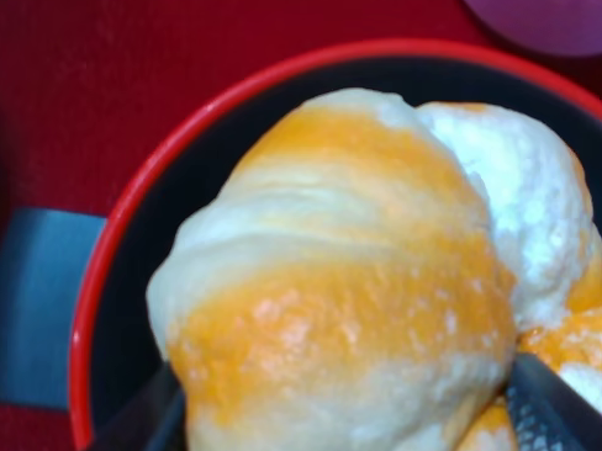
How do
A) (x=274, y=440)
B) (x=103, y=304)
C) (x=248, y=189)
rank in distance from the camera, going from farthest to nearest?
(x=103, y=304), (x=248, y=189), (x=274, y=440)

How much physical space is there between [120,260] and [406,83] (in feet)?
0.261

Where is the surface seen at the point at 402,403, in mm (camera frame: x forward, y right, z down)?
(83, 11, 20)

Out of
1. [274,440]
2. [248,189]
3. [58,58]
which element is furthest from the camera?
[58,58]

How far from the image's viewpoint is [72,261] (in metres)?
0.168

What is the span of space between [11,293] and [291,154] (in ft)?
0.301

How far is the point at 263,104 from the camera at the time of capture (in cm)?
17.5

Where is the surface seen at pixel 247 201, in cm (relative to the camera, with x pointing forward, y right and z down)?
(9.9, -0.7, -0.3)

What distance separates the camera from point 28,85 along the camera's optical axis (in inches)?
9.30

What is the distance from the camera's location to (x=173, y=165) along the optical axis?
0.553ft

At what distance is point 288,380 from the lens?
0.081 meters

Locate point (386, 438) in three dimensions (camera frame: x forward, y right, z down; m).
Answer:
(0.083, 0.009, 0.024)

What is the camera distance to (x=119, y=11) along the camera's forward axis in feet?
0.788

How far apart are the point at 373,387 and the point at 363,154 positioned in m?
0.034

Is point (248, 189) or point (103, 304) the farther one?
point (103, 304)

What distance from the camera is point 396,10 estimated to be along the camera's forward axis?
24.2 cm

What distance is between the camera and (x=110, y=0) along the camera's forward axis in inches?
9.48

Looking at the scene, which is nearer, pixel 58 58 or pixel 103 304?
pixel 103 304

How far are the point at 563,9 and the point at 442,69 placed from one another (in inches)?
1.91

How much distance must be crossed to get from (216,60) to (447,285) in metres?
0.165

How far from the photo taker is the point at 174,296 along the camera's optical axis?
9.3cm

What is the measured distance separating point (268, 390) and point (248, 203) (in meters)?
0.027
